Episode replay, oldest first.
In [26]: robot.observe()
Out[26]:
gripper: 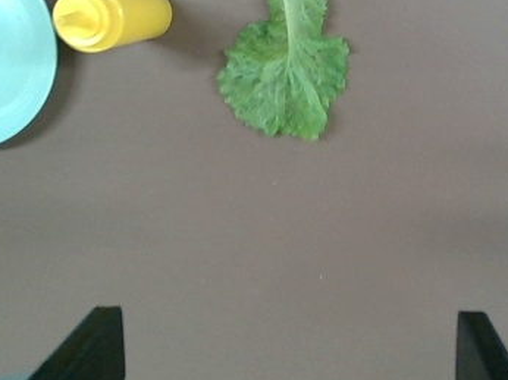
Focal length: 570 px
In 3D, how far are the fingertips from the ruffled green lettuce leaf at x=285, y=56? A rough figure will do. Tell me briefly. I'd put it at 375 millimeters.
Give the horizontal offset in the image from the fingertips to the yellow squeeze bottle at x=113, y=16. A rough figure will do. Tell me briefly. Estimate: 139 millimeters to the left.
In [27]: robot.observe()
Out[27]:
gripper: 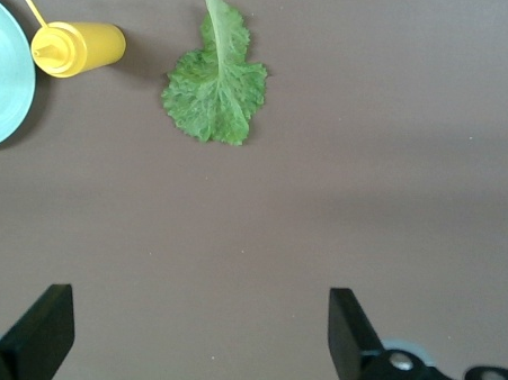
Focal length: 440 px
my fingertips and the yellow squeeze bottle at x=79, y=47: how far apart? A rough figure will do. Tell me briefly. roughly 278 millimeters
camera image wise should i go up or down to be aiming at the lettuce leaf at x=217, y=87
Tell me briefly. Nudge it up.
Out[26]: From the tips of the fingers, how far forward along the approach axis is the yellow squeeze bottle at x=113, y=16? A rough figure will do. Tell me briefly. It's 244 millimeters.
